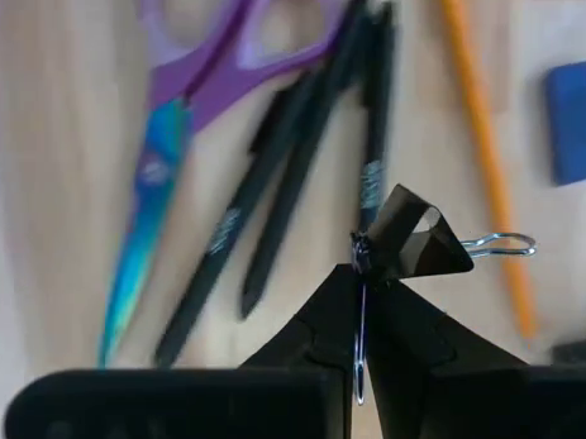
Of the small black binder clip seen at (415,237) and the small blue block seen at (575,122), nearest the camera position is the small black binder clip.
From the lens, the spot at pixel (509,29) is about 17 centimetres away.
The z-distance from the camera to the spot at pixel (108,265) is 18 centimetres.
The distance from the camera to the spot at pixel (352,98) is 17 centimetres.
Of the two, the spot at pixel (80,125) and the spot at pixel (374,332), the one nearest the camera is the spot at pixel (374,332).
Seen from the camera, the spot at pixel (554,248) lies at a depth of 18 centimetres.
